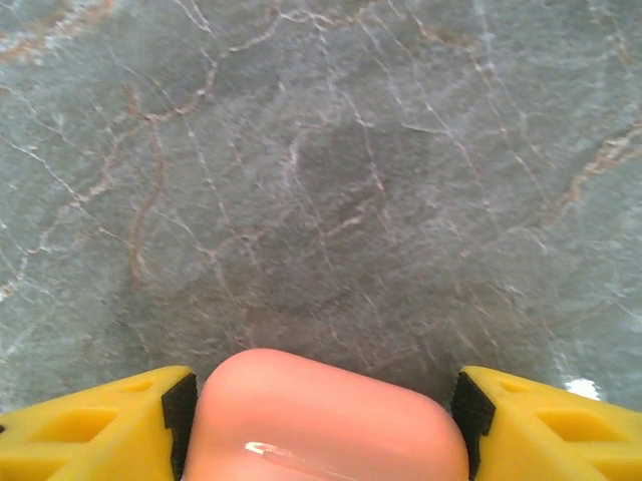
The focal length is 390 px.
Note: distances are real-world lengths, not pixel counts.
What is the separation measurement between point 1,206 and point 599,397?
15.1 centimetres

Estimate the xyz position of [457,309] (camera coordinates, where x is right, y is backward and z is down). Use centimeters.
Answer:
(3.1, -9.0, 1.7)

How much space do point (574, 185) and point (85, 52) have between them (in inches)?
4.43

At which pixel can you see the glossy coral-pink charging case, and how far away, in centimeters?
(327, 421), 7.2 centimeters

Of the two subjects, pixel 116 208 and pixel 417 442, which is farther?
pixel 116 208

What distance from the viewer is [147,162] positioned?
9.1cm

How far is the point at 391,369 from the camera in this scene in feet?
0.31

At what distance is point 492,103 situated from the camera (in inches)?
3.26

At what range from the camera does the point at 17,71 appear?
90 mm

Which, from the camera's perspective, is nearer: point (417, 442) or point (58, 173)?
point (417, 442)

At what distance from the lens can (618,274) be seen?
8.6cm

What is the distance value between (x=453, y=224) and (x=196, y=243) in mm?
60

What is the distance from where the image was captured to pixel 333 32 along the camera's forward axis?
8.3 cm

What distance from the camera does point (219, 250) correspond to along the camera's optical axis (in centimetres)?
9.3

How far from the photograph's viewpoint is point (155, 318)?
97 mm

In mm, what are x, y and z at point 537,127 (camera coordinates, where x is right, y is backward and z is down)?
(45, -83, -23)

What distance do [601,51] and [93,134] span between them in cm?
11.2
